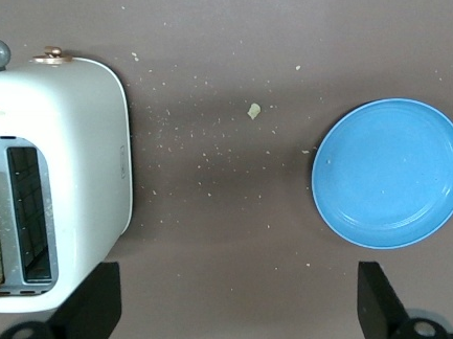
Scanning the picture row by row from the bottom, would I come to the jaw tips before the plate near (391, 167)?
Yes.
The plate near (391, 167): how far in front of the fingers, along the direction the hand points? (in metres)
0.354 metres.
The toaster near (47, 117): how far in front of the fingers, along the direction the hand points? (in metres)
0.174 metres.
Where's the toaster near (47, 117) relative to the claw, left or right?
Left.
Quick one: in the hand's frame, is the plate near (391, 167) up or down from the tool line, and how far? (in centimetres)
3.4 centimetres down.
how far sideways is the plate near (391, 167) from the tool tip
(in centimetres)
17.1 centimetres to the right.
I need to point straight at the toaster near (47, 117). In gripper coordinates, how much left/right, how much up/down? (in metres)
0.171 metres to the left, 0.047 metres up.
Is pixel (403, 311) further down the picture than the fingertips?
Yes.
